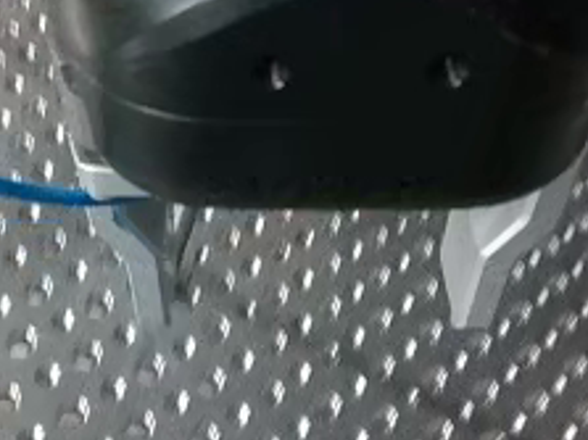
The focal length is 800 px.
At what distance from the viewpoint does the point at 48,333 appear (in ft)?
0.803

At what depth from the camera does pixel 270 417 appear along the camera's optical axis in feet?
0.827

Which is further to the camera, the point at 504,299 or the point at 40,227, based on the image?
the point at 504,299

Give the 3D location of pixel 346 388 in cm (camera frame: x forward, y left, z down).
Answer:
(26.9, -1.8, 5.7)

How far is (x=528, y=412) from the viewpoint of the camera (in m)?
0.288

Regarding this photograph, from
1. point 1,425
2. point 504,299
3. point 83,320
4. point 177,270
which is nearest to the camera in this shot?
point 1,425

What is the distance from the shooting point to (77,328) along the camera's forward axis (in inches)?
9.80

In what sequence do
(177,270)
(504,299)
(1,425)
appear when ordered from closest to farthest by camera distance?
(1,425)
(177,270)
(504,299)

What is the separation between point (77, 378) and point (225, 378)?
0.154 ft

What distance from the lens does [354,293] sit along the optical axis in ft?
0.969

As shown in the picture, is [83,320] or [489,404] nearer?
[83,320]

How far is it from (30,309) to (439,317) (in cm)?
14.9

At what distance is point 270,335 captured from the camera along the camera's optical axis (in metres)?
0.272

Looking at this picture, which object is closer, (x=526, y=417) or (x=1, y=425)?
(x=1, y=425)

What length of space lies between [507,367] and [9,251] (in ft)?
0.594

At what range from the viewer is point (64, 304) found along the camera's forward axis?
0.253 metres

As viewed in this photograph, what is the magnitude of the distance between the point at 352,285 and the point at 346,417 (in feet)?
0.176

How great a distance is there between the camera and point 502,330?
1.013 ft

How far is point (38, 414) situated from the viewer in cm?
22.7

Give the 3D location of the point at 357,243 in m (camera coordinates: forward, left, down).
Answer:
(0.313, -0.025, 0.009)

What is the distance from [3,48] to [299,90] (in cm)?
27.2

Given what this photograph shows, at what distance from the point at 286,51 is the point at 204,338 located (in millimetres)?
196

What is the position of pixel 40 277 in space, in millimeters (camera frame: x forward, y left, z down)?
(256, 82, 19)
